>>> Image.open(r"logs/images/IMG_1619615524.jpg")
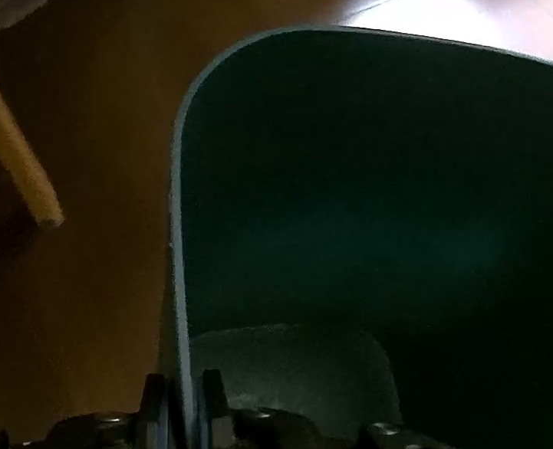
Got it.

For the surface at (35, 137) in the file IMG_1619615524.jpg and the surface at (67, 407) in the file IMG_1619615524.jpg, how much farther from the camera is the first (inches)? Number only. 5
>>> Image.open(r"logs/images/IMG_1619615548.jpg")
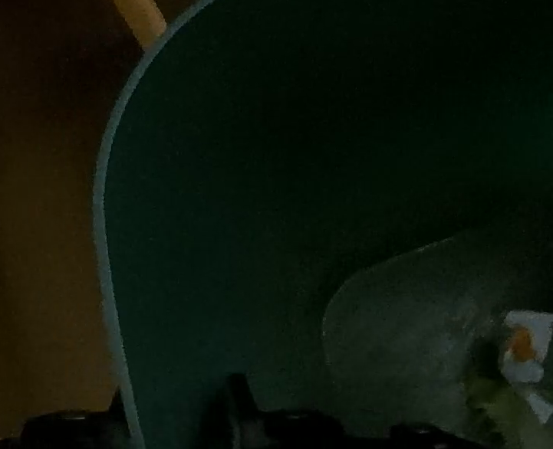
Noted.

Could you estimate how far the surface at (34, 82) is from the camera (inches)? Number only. 20
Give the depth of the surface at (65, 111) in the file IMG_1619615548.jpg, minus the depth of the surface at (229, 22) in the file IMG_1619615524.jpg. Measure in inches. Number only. -7
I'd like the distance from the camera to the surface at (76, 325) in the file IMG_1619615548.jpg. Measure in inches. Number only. 17
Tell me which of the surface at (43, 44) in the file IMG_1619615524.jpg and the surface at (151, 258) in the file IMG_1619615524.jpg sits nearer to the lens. surface at (151, 258) in the file IMG_1619615524.jpg
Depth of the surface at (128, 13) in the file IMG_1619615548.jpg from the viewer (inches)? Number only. 17
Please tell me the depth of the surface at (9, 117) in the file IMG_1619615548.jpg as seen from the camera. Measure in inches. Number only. 19
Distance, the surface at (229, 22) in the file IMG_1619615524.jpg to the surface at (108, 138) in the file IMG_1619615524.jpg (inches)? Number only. 8
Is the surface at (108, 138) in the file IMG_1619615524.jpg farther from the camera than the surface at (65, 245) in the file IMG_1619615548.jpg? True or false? True
